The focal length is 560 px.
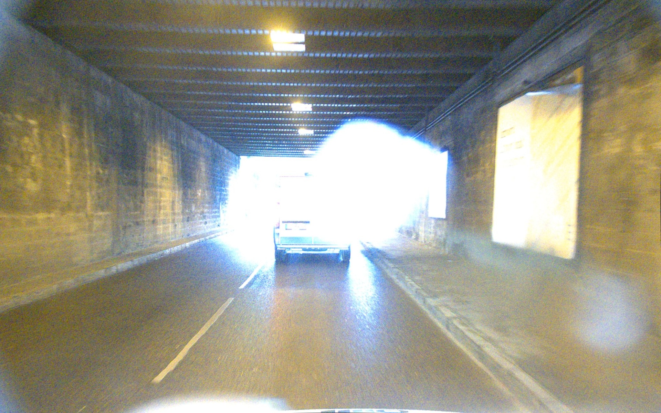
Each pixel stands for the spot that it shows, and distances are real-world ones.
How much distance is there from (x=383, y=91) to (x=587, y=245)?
9991 mm

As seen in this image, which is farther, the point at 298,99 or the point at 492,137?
the point at 298,99

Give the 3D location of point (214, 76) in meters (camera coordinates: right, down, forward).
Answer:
(-3.22, -3.22, 14.81)

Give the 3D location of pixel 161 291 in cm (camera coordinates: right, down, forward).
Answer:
(-299, 144, 951)

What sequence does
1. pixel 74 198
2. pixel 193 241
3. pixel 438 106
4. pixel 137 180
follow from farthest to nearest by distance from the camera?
pixel 193 241 → pixel 438 106 → pixel 137 180 → pixel 74 198

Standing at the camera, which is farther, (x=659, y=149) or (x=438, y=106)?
(x=438, y=106)

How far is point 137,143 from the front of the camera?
15443 millimetres

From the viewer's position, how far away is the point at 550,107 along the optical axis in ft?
28.3

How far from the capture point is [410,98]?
706 inches

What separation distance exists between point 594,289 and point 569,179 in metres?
1.56

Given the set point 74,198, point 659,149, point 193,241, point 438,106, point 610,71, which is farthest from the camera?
point 193,241

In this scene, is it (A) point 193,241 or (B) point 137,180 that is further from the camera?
(A) point 193,241

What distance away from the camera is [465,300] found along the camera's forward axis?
7742mm

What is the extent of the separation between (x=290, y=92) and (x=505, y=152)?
7554 millimetres

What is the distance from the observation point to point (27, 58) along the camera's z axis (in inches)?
384

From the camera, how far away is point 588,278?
732 cm

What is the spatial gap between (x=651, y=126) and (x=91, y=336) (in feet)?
21.7

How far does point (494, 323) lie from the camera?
6435 mm

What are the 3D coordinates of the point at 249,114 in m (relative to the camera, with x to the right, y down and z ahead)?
(-3.23, -3.17, 20.79)

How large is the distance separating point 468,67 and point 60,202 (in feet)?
31.2

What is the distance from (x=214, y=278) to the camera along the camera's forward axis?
1113 centimetres

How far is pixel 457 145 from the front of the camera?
14782 millimetres

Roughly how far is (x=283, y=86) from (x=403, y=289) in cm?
860
